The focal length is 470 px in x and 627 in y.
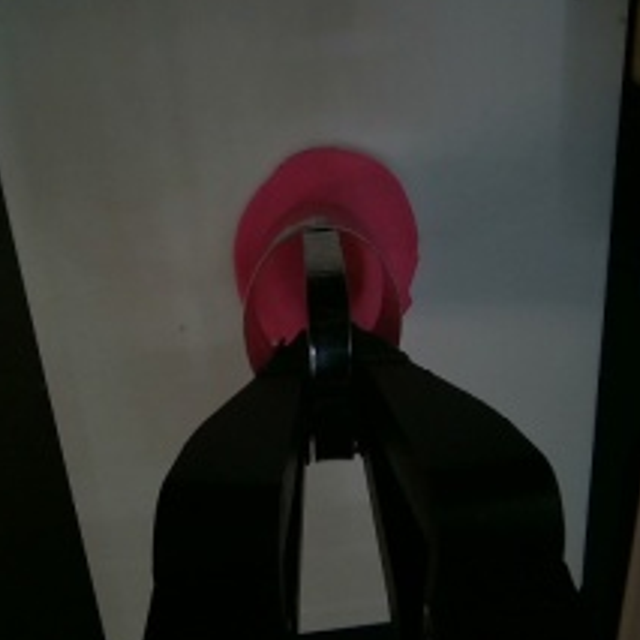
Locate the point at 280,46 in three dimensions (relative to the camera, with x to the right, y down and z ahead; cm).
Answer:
(-1.8, -9.2, 20.7)

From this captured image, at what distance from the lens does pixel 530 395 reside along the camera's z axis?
0.257 meters

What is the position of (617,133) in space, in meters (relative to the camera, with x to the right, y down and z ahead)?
(0.143, -0.067, 0.227)

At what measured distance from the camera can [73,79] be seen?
0.204 m

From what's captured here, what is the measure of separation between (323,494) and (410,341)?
0.263 ft

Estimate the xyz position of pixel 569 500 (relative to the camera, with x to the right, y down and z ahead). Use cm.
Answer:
(14.2, 7.7, 27.5)

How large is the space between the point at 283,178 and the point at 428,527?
163 mm

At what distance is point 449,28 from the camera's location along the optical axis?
0.210 meters

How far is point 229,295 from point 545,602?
185 mm

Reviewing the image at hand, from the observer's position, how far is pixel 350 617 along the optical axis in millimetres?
284

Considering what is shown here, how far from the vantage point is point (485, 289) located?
0.792ft

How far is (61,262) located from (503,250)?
218 millimetres

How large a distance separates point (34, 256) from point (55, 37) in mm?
77

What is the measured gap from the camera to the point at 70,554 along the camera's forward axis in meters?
0.262

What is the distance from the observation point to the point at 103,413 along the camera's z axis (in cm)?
24.3

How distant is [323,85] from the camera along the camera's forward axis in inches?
8.35

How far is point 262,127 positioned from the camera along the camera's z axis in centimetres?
21.5

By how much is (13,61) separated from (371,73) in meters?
0.161
